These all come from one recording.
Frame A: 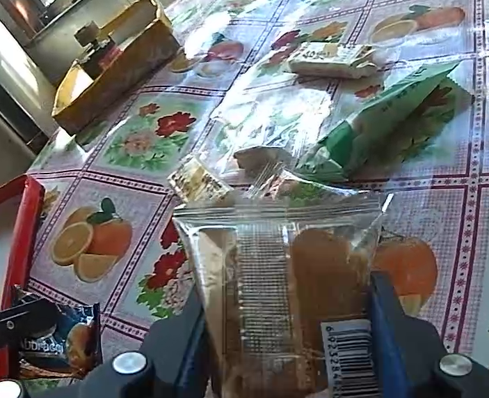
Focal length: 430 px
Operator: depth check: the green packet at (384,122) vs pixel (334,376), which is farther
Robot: The green packet at (384,122).
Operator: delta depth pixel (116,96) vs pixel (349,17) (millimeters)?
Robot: 82 mm.
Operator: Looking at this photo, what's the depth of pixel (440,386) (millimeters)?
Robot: 69 mm.
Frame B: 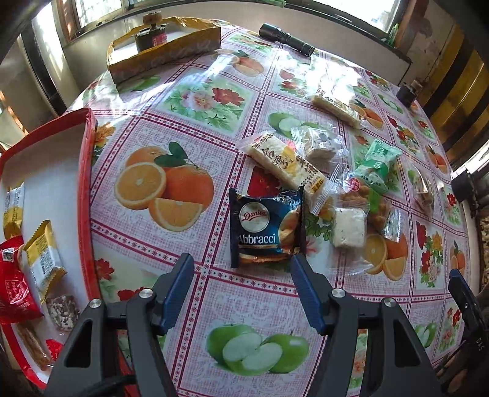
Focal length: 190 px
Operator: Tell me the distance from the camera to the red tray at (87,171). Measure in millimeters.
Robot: 113 mm.
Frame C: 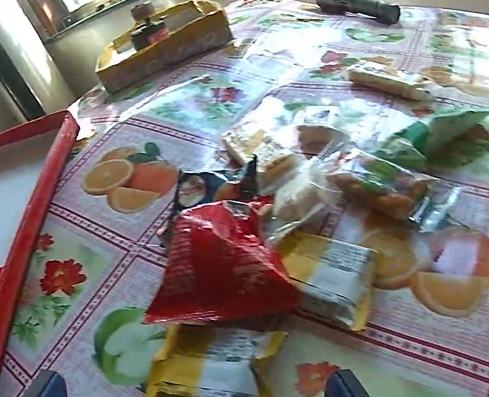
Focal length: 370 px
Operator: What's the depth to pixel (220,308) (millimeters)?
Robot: 171 mm.
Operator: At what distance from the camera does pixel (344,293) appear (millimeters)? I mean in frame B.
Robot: 72 mm.
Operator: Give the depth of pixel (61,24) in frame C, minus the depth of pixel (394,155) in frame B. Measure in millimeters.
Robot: 1624 mm.
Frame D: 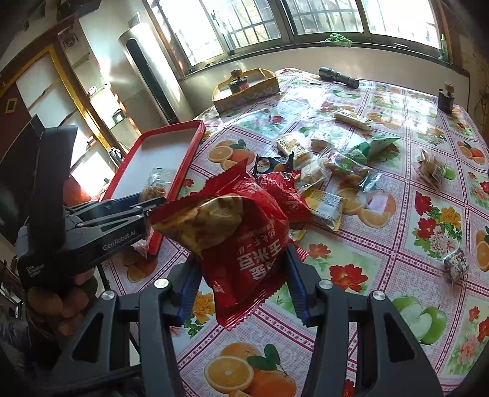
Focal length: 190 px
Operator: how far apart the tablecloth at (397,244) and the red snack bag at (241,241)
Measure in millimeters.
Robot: 183 mm.
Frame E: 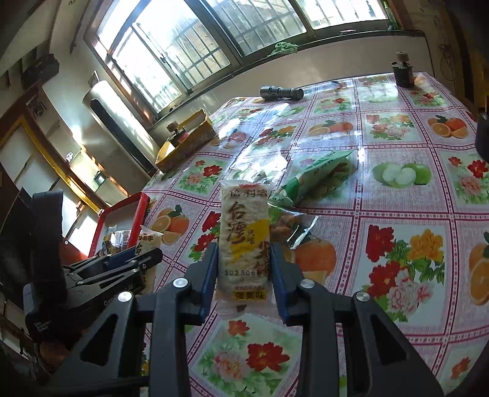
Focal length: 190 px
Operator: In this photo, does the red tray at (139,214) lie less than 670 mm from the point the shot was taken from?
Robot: Yes.
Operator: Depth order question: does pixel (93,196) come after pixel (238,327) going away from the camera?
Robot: Yes.
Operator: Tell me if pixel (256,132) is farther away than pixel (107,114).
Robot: No.
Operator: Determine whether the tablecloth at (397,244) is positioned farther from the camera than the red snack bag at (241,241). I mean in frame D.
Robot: Yes.
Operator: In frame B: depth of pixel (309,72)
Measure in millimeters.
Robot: 291 mm.
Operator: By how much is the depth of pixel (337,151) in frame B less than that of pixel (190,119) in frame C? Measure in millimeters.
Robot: 167 mm.
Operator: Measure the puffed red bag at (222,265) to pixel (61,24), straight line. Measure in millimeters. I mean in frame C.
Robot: 2214 mm.
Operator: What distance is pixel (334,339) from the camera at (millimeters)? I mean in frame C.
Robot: 166 mm.
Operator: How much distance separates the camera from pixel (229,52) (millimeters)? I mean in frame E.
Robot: 1094 mm.
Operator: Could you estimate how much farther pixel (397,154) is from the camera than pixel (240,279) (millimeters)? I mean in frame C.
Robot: 55 mm.
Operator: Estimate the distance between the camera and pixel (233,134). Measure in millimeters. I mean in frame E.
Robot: 437 mm.
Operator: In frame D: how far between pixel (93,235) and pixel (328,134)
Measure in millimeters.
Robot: 340 mm.
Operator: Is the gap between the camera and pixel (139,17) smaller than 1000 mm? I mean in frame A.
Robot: Yes.
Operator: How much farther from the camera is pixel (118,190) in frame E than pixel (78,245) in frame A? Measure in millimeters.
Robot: 1464 mm.
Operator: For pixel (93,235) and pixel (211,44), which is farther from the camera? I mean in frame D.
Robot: Pixel (211,44).
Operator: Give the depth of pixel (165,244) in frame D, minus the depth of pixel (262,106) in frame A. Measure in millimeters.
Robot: -106 mm.
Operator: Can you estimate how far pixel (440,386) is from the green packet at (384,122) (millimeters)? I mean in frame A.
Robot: 207 mm.
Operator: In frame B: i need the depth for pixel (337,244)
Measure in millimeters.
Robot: 149 mm.
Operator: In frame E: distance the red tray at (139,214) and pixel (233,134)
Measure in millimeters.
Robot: 282 mm.
